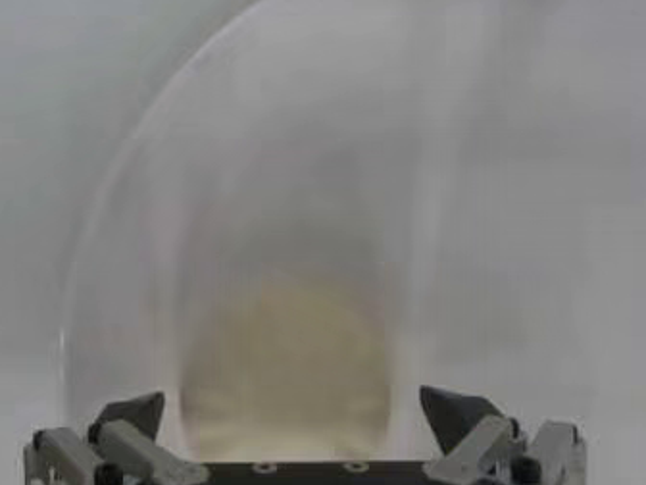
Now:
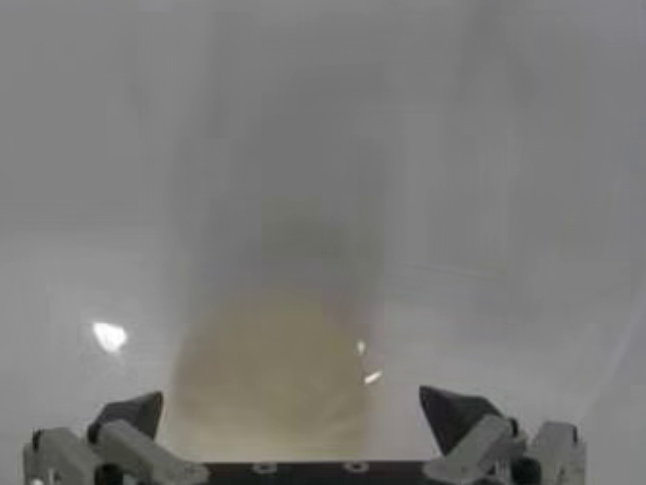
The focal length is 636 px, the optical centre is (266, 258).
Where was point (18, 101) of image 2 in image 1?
[242, 296]
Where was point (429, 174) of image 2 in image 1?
[640, 370]
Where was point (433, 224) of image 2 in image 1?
[642, 419]
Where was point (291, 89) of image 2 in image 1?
[506, 287]
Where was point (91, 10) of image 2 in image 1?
[318, 212]
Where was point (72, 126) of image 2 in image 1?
[291, 320]
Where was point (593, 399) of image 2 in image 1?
out of view
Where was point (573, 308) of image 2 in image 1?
out of view
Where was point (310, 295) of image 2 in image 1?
out of view
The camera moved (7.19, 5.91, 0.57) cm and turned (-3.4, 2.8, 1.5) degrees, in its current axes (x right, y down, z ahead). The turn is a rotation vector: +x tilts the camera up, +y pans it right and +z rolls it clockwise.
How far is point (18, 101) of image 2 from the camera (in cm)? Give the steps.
Match in image 1: (242, 296)
Lens distortion: small
With the camera's turn undone = (242, 296) rotated by (3.4, -2.8, -1.5) degrees = (211, 259)
Parallax in x = 211 − 18 = 193 px
Pixels from centre = 211 − 266 = -55 px
Depth = (focal length × move right − pixels from centre × move ahead) / parallax = (636 × 7.19 − (-55) × 0.57) / 193 = (4572.84 − (-31.35)) / 193 = 4604.19 / 193 = 23.9 cm
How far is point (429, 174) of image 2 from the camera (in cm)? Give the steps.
Match in image 1: (640, 370)
Lens distortion: small
With the camera's turn undone = (640, 370) rotated by (3.4, -2.8, -1.5) degrees = (599, 320)
Parallax in x = 599 − 429 = 170 px
Pixels from centre = 599 − 266 = 333 px
Depth = (focal length × move right − pixels from centre × move ahead) / parallax = (636 × 7.19 − 333 × 0.57) / 170 = (4572.84 − 189.81) / 170 = 4383.03 / 170 = 25.8 cm
